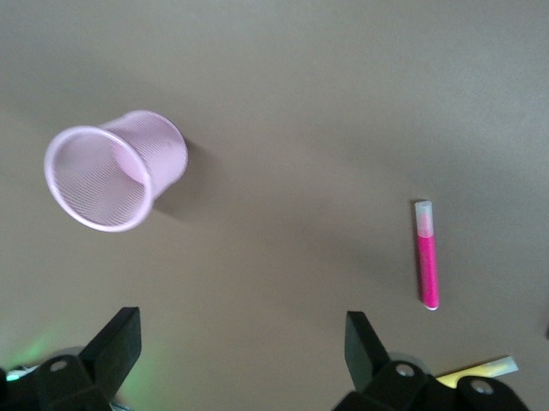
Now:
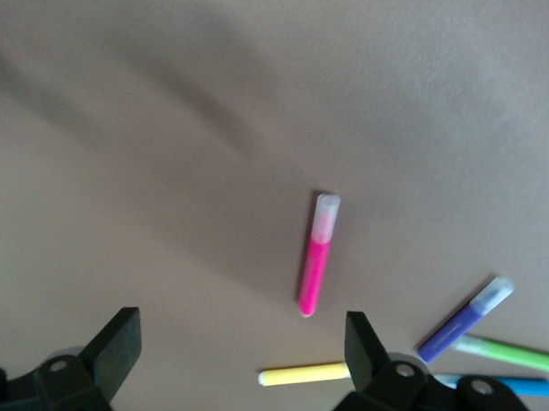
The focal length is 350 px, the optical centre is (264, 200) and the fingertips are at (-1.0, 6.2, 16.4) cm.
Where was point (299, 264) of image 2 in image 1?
[415, 262]
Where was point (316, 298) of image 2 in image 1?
[436, 289]
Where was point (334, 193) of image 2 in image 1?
[426, 199]
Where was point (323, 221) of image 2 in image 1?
[423, 220]
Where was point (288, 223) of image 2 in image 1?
[399, 229]
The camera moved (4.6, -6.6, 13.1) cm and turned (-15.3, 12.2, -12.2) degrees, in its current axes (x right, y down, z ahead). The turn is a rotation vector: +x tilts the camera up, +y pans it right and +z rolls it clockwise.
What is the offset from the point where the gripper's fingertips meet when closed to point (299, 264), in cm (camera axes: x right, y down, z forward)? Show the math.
In image 1: (415, 262)
Lens distortion: small
Corrected for the turn = (415, 262) rotated by (15.3, -12.2, 12.2) degrees = (326, 188)
Shift in y = 188 - 264 = -76 px
Pixels from centre = 188 - 200 = -12 px
Depth = (focal length · move down - pixels from centre · move ahead) / shift = (350 · (-6.6) - (-12) · 13.1) / (-76) = (-2310 - (-157.2)) / (-76) = -2152.8 / (-76) = 28.3 cm
Right of the camera = (x - centre x) · depth / focal length = (299 - 264) · 28.3 / 350 = 2.8 cm
Down from the camera = (y - centre y) · depth / focal length = (264 - 200) · 28.3 / 350 = 5.2 cm
From the fingertips = (right, down, depth) - fingertips = (2.8, 5.2, 28.3) - (-1.0, 6.2, 16.4) = (3.8, -1.0, 11.9) cm
Between the fingers? no
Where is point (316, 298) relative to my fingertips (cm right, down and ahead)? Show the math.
In image 1: (436, 289)
Lens distortion: small
Corrected for the turn = (436, 289) rotated by (15.3, -12.2, 12.2) degrees = (336, 214)
Shift in y = 214 - 298 = -84 px
Pixels from centre = 214 - 200 = 14 px
Depth = (focal length · move down - pixels from centre · move ahead) / shift = (350 · (-6.6) - 14 · 13.1) / (-84) = (-2310 - 183.4) / (-84) = -2493.4 / (-84) = 29.7 cm
Right of the camera = (x - centre x) · depth / focal length = (316 - 264) · 29.7 / 350 = 4.4 cm
Down from the camera = (y - centre y) · depth / focal length = (298 - 200) · 29.7 / 350 = 8.3 cm
From the fingertips = (right, down, depth) - fingertips = (4.4, 8.3, 29.7) - (-1.0, 6.2, 16.4) = (5.4, 2.1, 13.3) cm
Between the fingers? no
